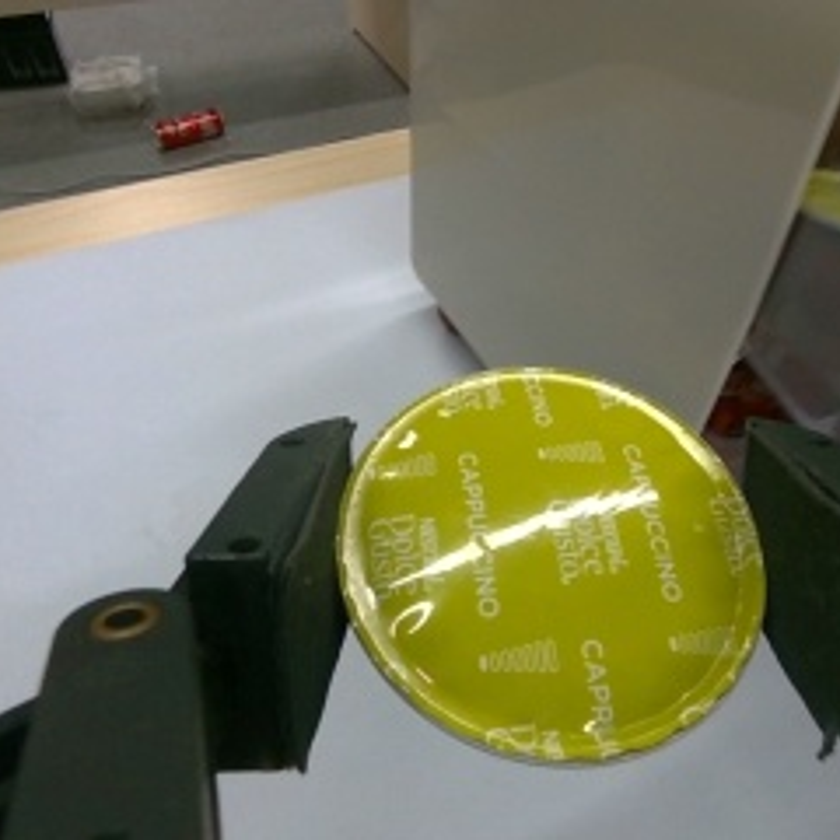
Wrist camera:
Operator: what depth is the yellow cappuccino capsule at
In inches, please.
Robot: 3.5 inches
Operator: How wide does the yellow cappuccino capsule measure? In inches, please.
Robot: 1.9 inches
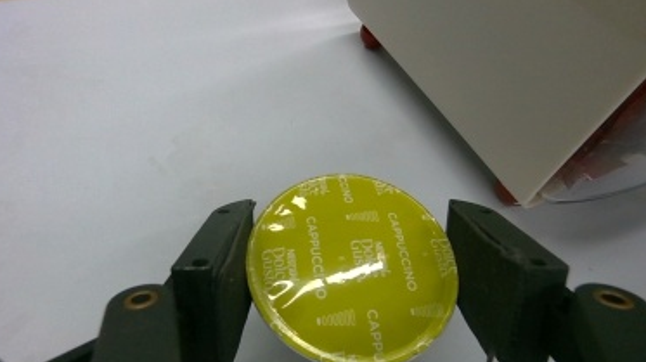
Operator: what depth is the yellow cappuccino capsule at
In inches, please.
Robot: 3.5 inches
